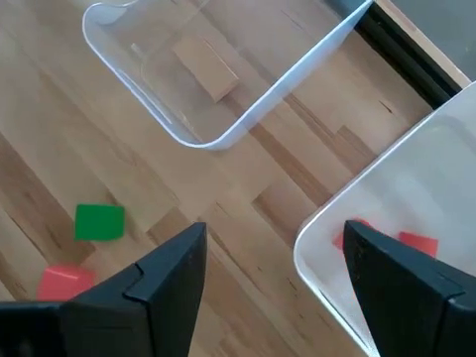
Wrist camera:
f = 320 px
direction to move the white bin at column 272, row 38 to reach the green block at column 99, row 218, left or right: left
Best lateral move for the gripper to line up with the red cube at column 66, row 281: left.
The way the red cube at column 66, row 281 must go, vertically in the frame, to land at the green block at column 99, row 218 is up.
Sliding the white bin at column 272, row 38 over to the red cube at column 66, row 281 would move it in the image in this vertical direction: down.
